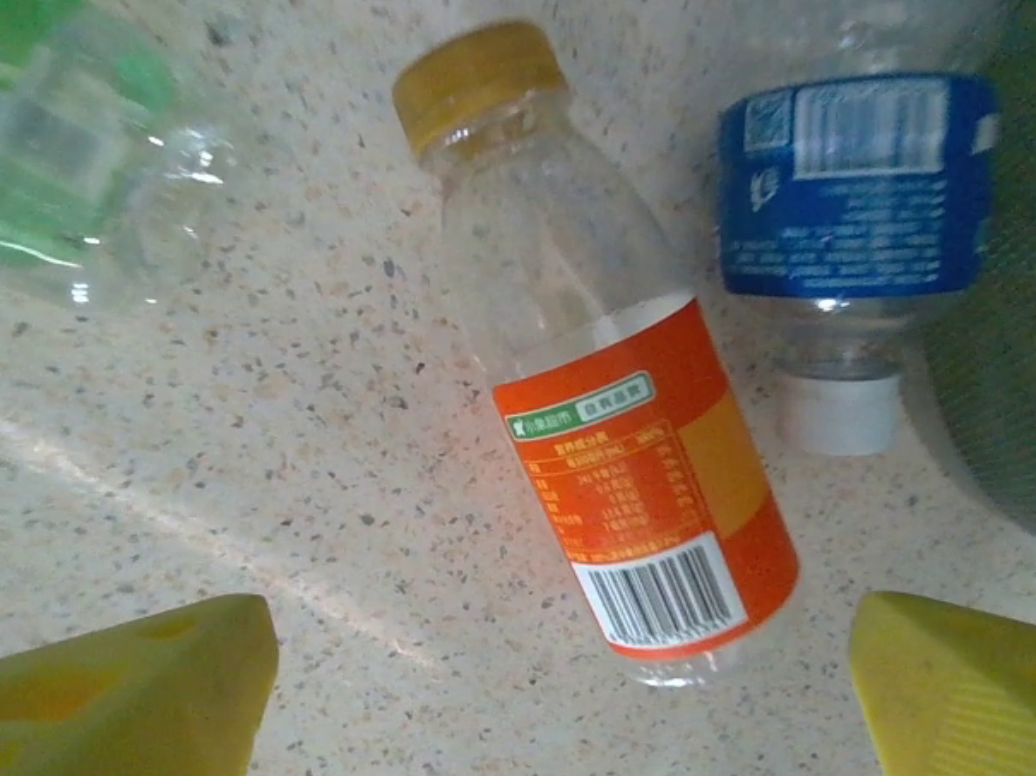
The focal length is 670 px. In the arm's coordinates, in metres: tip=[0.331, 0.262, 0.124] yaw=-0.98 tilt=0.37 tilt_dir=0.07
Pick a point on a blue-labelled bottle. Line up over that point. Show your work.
Blue-labelled bottle: pixel (857, 173)
Spot straight below the gripper: (490, 442)
Error right in the picture ≈ 0.075 m
Error up in the picture ≈ 0.069 m
Picture right, in the arm's axes = (cos(yaw), sin(yaw)) = (cos(-0.98), sin(-0.98)) = (0.557, -0.830)
Picture up, in the arm's axes = (-sin(yaw), cos(yaw)) = (0.830, 0.557)
Move = error right × picture right + error up × picture up = 0.075 × (0.557, -0.830) + 0.069 × (0.830, 0.557) = (0.099, -0.024) m
Goal = tip + move = (0.331, 0.262) + (0.099, -0.024) = (0.430, 0.238) m
Distance to move = √(0.099² + (-0.024)²) = 0.102 m
Lined up before moving (within 0.02 m)? 0.102 ≥ 0.02, so no
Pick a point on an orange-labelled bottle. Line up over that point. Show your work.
Orange-labelled bottle: pixel (608, 405)
Spot straight below the gripper: (490, 442)
Error right in the picture ≈ 0.021 m
Error up in the picture ≈ 0.021 m
Picture right, in the arm's axes = (cos(yaw), sin(yaw)) = (cos(-0.98), sin(-0.98)) = (0.557, -0.830)
Picture up, in the arm's axes = (-sin(yaw), cos(yaw)) = (0.830, 0.557)
Move = error right × picture right + error up × picture up = 0.021 × (0.557, -0.830) + 0.021 × (0.830, 0.557) = (0.029, -0.006) m
Goal = tip + move = (0.331, 0.262) + (0.029, -0.006) = (0.360, 0.256) m
Distance to move = √(0.029² + (-0.006)²) = 0.030 m
Lined up before moving (within 0.02 m)? 0.030 ≥ 0.02, so no
